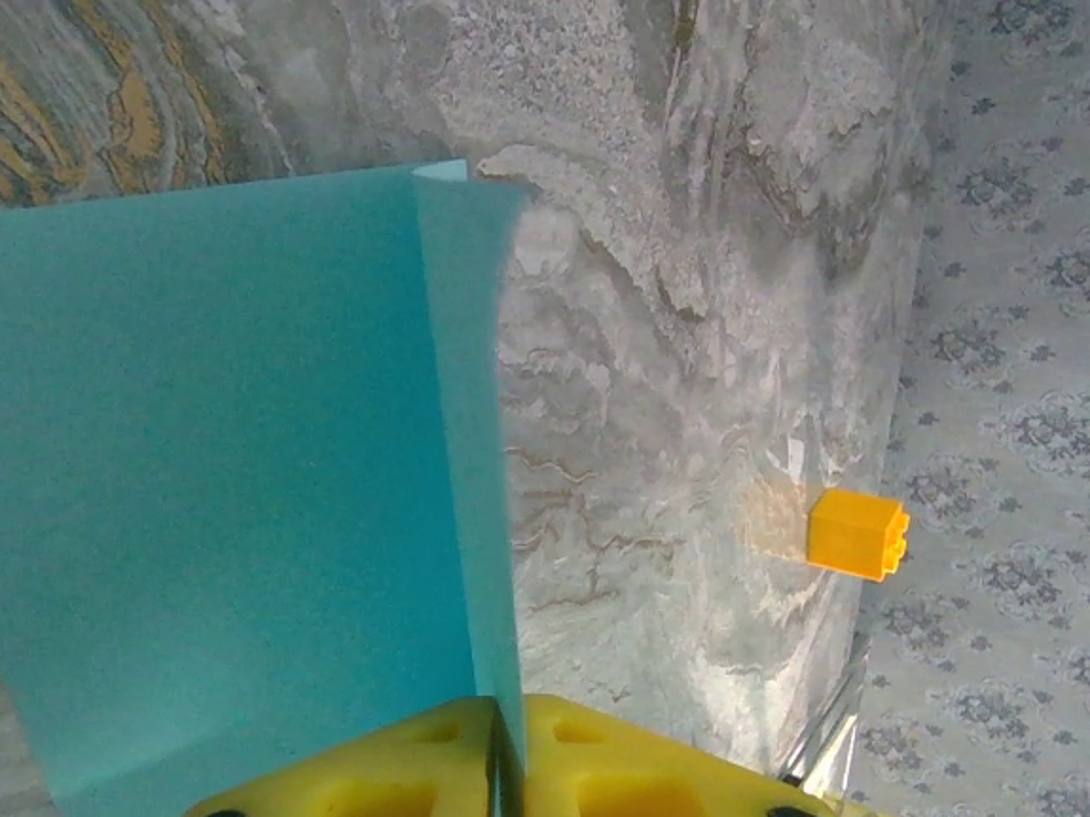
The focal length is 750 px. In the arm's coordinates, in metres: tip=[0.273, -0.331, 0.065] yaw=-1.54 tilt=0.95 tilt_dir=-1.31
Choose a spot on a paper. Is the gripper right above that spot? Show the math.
Paper: at (169, 402)
Going straight down, the gripper lands at: (292, 639)
Gap right in the image ~ -0.015 m
Gap up in the image ~ 0.040 m
Image right, in the arm's axes = (cos(yaw), sin(yaw)) = (cos(-1.54), sin(-1.54)) = (0.031, -1.000)
Image up, in the arm's axes = (-sin(yaw), cos(yaw)) = (1.000, 0.031)
Move = gap right * image right + gap up * image up = -0.015 * (0.031, -1.000) + 0.040 * (1.000, 0.031) = (0.040, 0.016) m
Target = tip + move = (0.273, -0.331) + (0.040, 0.016) = (0.313, -0.315) m
Length of the move = sqrt(0.040**2 + 0.016**2) = 0.043 m
Lined up (within 0.02 m)? 0.043 >= 0.02, so no
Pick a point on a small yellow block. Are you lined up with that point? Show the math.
Small yellow block: at (855, 529)
Going straight down, the gripper lands at: (292, 639)
Gap right in the image ~ 0.334 m
Gap up in the image ~ -0.077 m, ignoring height (the point only appears above the landing spot because of the viewpoint)
Image right, in the arm's axes = (cos(yaw), sin(yaw)) = (cos(-1.54), sin(-1.54)) = (0.031, -1.000)
Image up, in the arm's axes = (-sin(yaw), cos(yaw)) = (1.000, 0.031)
Move = gap right * image right + gap up * image up = 0.334 * (0.031, -1.000) + (-0.077) * (1.000, 0.031) = (-0.067, -0.336) m
Target = tip + move = (0.273, -0.331) + (-0.067, -0.336) = (0.206, -0.667) m
Length of the move = sqrt((-0.067)**2 + (-0.336)**2) = 0.343 m
Lined up (within 0.02 m)? 0.343 >= 0.02, so no
